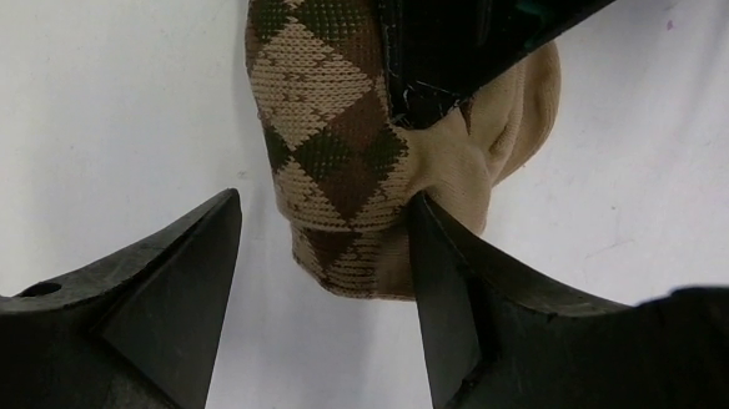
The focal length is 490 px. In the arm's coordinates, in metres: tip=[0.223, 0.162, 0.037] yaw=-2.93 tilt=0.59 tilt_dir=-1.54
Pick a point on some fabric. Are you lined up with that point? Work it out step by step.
Fabric: pixel (347, 168)
Where the gripper would land: (322, 202)
Offset right in the picture: about 0.006 m
Offset up in the picture: about 0.015 m
Picture right, in the arm's axes = (cos(yaw), sin(yaw)) = (cos(-2.93), sin(-2.93)) = (-0.978, -0.210)
Picture up, in the arm's axes = (-sin(yaw), cos(yaw)) = (0.210, -0.978)
Move = offset right * picture right + offset up * picture up = 0.006 * (-0.978, -0.210) + 0.015 * (0.210, -0.978) = (-0.003, -0.016) m
Target = tip + move = (0.223, 0.162) + (-0.003, -0.016) = (0.220, 0.146) m
Distance to move = sqrt((-0.003)^2 + (-0.016)^2) = 0.016 m
Lined up (within 0.02 m)? 0.016 < 0.02, so yes
